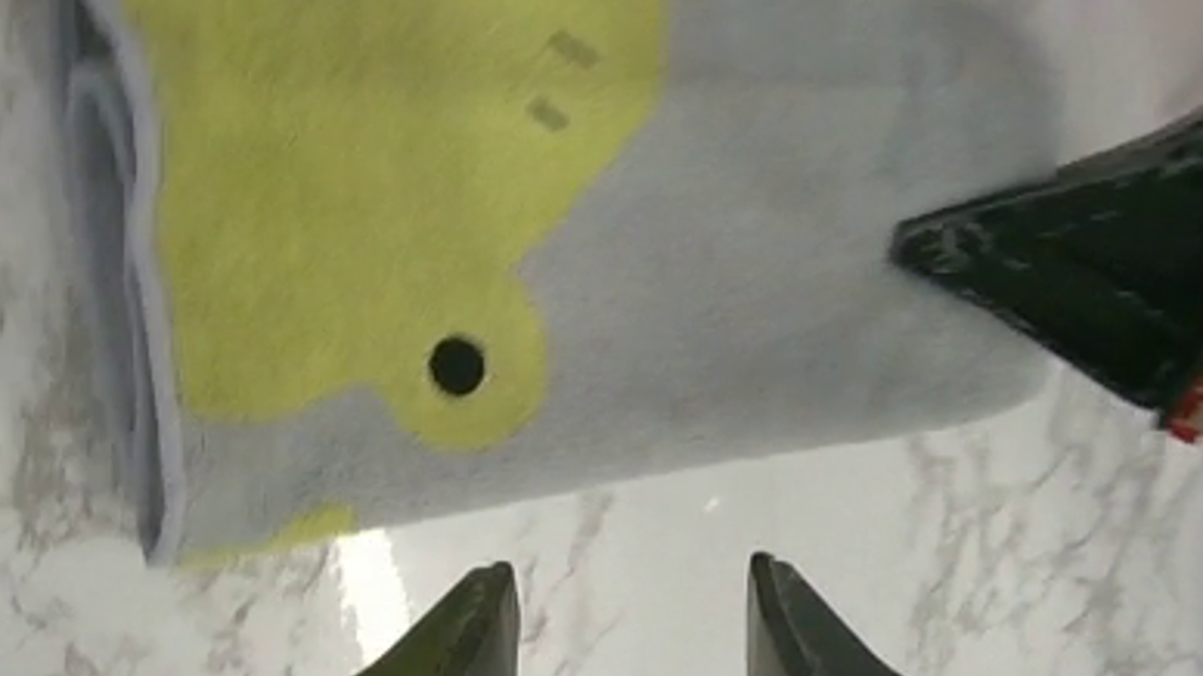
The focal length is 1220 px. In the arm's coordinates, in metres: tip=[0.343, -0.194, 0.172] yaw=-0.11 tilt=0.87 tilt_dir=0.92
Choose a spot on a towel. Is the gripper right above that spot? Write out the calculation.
Towel: at (466, 215)
Going straight down, the gripper lands at: (301, 436)
Gap right in the picture ≈ 0.041 m
Gap up in the picture ≈ 0.048 m
Picture right, in the arm's axes = (cos(yaw), sin(yaw)) = (cos(-0.11), sin(-0.11)) = (0.994, -0.110)
Picture up, in the arm's axes = (-sin(yaw), cos(yaw)) = (0.110, 0.994)
Move = gap right · picture right + gap up · picture up = 0.041 · (0.994, -0.110) + 0.048 · (0.110, 0.994) = (0.046, 0.043) m
Target = tip + move = (0.343, -0.194) + (0.046, 0.043) = (0.389, -0.151) m
Distance to move = √(0.046² + 0.043²) = 0.063 m
Lined up (within 0.02 m)? 0.063 ≥ 0.02, so no
